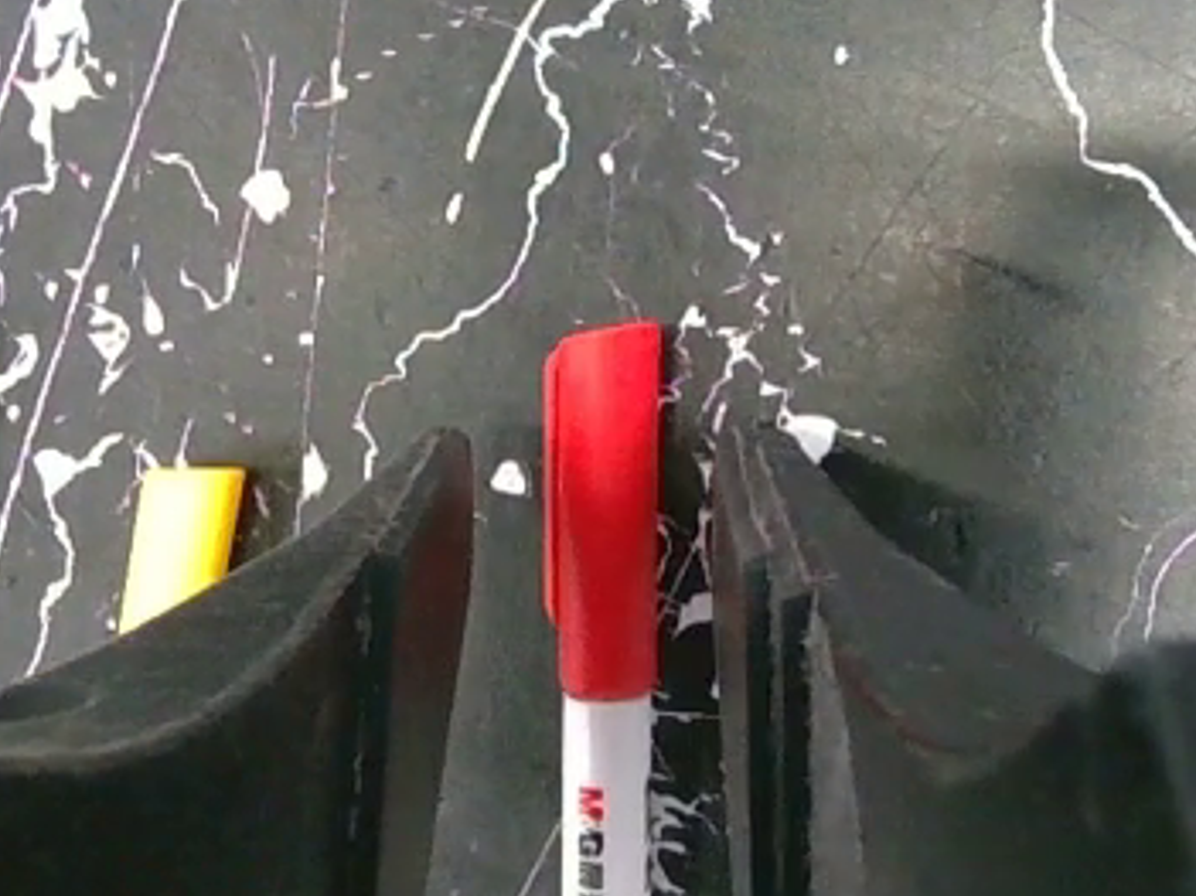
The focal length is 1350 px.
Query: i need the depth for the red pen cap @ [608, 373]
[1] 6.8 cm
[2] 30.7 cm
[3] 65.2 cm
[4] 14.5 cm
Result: 4
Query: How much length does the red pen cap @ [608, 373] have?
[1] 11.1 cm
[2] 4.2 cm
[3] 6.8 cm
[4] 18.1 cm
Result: 2
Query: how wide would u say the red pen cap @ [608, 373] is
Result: 1.2 cm
